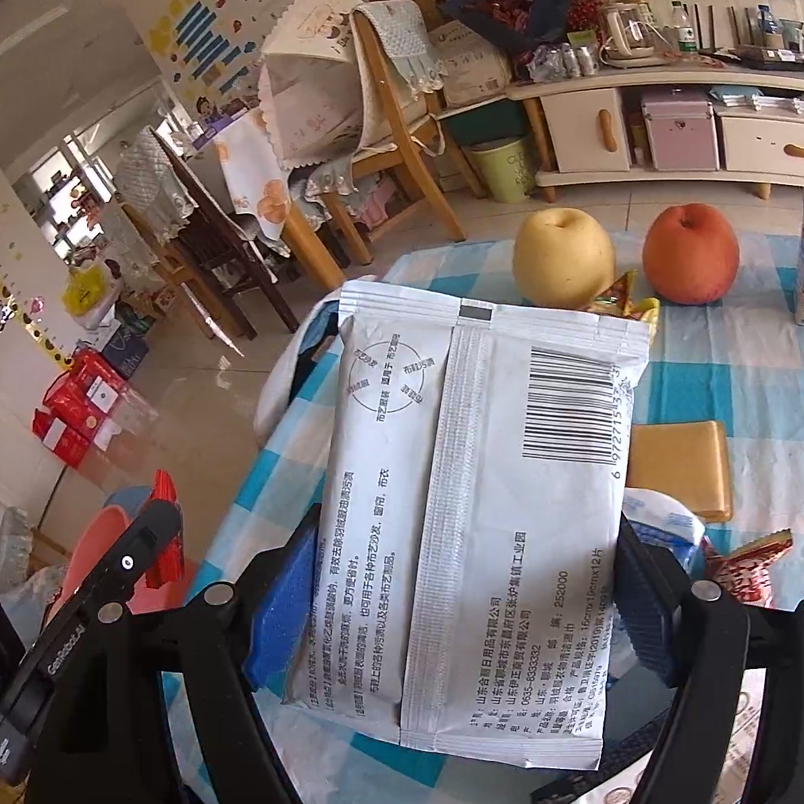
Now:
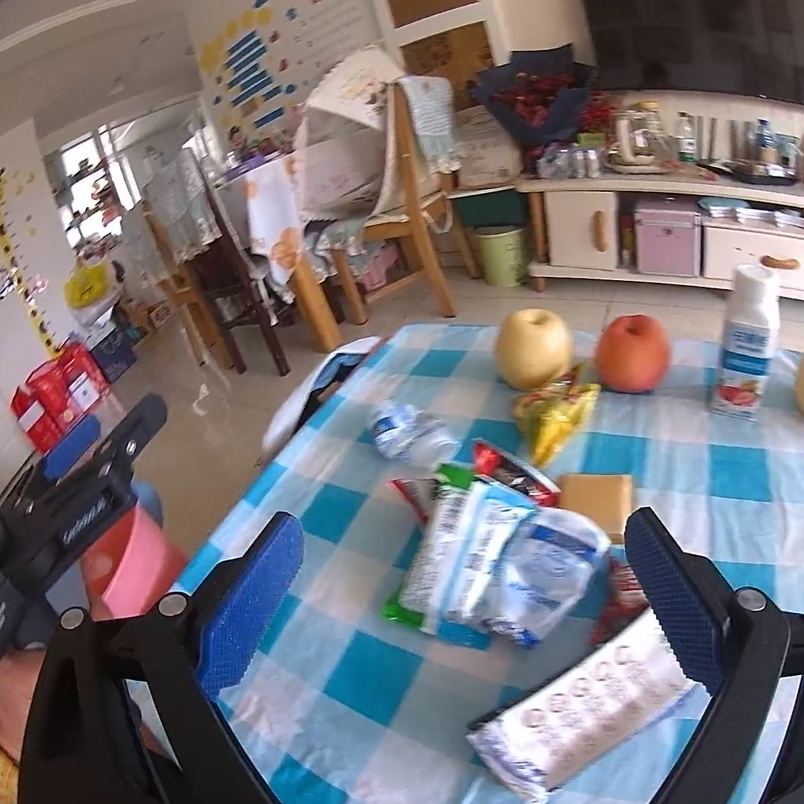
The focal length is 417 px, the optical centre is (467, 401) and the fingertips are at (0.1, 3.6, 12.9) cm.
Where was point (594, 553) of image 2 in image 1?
[687, 548]
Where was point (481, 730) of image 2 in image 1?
out of view
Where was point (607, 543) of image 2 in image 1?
[701, 529]
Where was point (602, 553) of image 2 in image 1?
[697, 546]
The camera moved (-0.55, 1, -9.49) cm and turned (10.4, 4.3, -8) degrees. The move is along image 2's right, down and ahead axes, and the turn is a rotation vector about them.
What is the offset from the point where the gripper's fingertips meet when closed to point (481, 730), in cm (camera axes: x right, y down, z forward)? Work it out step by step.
Same point in image 1: out of view, so can't triangulate
Depth ≈ 15.6 cm
Right of the camera ≈ 0.7 cm
Down from the camera ≈ 16.1 cm
Offset = (right, down, depth) − fingertips = (0.7, 16.1, 15.6) − (0.1, 3.6, 12.9) = (0.6, 12.5, 2.7) cm
Between the fingers? no
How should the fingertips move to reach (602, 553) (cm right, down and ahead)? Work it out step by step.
Same point in image 1: (697, 546)
Lens distortion: significant, but it mostly cancels in the depth
Corrected for the turn = (697, 546) rotated by (-10.4, -4.3, 8) degrees = (648, 661)
Shift in y = 661 − 553 = 108 px
Pixels from centre = 661 − 401 = 260 px
Depth = (focal length × move down − pixels from centre × move ahead) ÷ shift = (417 × 1 − 260 × (-9.49)) ÷ 108 = (417 − (-2467.4)) ÷ 108 = 2884.4 ÷ 108 = 26.7 cm
Right of the camera ≈ 9.5 cm
Down from the camera ≈ 10.7 cm
Offset = (right, down, depth) − fingertips = (9.5, 10.7, 26.7) − (0.1, 3.6, 12.9) = (9.4, 7.1, 13.8) cm
Between the fingers? no
